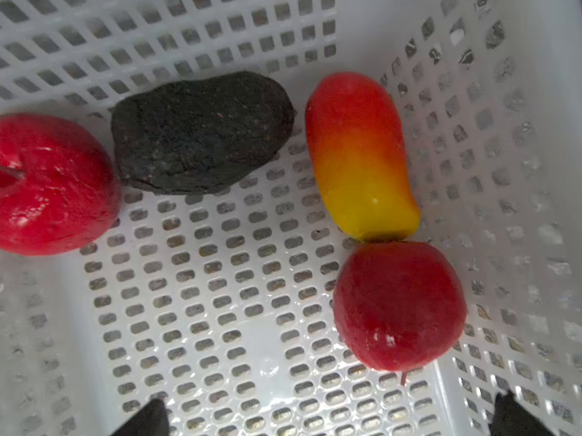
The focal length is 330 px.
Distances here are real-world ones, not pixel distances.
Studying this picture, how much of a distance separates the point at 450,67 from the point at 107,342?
0.22m

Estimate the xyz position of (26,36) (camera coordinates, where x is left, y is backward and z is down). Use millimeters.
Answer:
(97, -138, -63)

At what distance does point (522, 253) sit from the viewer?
0.11 metres

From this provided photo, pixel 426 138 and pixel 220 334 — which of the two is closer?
pixel 426 138

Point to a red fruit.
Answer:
(31, 184)

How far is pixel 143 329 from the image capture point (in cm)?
19.7

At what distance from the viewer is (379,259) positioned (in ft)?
0.45

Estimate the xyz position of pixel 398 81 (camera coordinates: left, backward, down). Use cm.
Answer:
(-5.4, -16.0, -6.3)

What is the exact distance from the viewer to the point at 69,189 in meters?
0.15

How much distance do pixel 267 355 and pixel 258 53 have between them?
0.490 feet

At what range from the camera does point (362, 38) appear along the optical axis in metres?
0.17

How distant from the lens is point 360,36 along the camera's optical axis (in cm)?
16.5

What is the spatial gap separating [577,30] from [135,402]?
0.25 m

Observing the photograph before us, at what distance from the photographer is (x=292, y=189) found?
0.19 m

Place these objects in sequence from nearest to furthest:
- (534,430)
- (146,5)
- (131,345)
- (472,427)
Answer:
(534,430)
(146,5)
(472,427)
(131,345)

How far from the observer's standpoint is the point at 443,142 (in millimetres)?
139

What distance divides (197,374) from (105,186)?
4.11 inches
